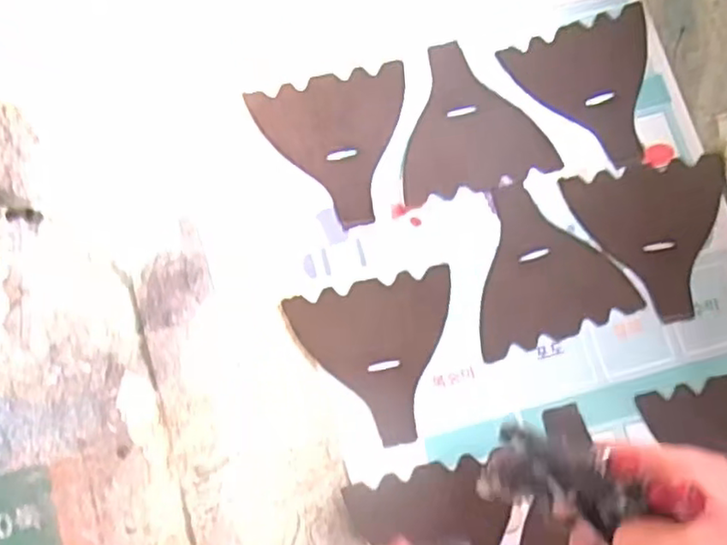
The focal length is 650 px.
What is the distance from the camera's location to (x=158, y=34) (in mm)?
532

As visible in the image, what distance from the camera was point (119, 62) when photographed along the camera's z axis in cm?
52.4

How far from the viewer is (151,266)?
22.08 inches

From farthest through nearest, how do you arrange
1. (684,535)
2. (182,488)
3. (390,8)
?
(390,8) → (182,488) → (684,535)

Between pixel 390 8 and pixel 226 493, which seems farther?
pixel 390 8

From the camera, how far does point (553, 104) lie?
1.915 feet

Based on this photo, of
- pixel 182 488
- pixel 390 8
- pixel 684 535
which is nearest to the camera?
pixel 684 535

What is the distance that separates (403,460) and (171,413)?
0.198m

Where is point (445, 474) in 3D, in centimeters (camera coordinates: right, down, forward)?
(6.7, 16.6, 53.0)

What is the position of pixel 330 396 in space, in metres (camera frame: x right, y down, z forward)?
(-0.028, 0.105, 0.545)

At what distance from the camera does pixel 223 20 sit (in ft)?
1.818

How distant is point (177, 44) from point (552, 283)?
0.375 meters

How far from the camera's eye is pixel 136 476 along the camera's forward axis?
537 millimetres

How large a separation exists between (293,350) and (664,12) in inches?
18.05

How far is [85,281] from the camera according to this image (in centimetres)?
56.4

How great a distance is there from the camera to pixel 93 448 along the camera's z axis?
544 mm

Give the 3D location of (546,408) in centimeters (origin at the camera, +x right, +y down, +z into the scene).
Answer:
(15.2, 11.3, 53.8)

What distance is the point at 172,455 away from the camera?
21.13 inches

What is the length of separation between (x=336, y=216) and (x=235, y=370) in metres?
0.156

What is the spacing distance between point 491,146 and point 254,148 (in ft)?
0.680

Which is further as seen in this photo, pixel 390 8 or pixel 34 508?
pixel 390 8

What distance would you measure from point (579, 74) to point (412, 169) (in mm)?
178

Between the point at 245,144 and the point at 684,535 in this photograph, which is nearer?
the point at 684,535
